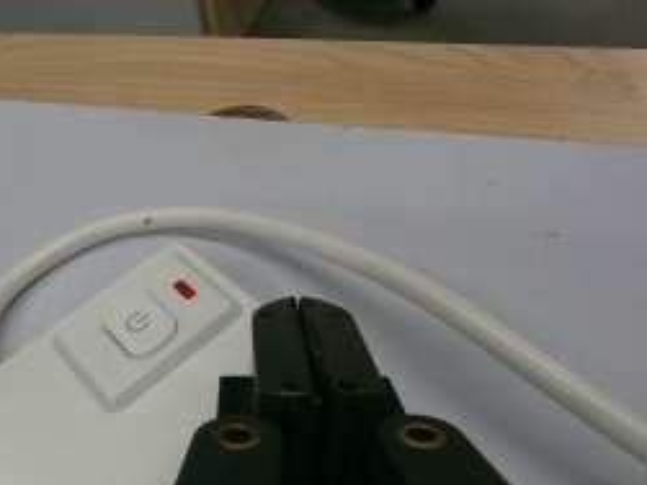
Query: will need to grip the power button, how wide is it
Measure in centimeters. Tell me briefly.
Result: It's about 1.3 cm across.
